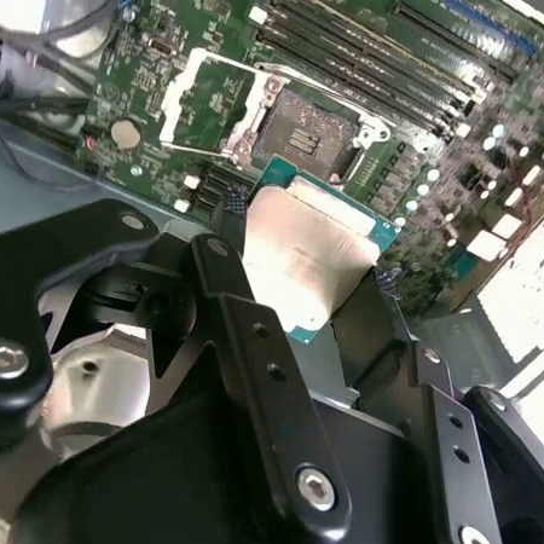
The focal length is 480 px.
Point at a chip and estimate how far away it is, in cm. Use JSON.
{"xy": [305, 133], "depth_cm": 33.0}
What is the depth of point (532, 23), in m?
0.233
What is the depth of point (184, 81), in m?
0.273
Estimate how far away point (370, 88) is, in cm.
31.2
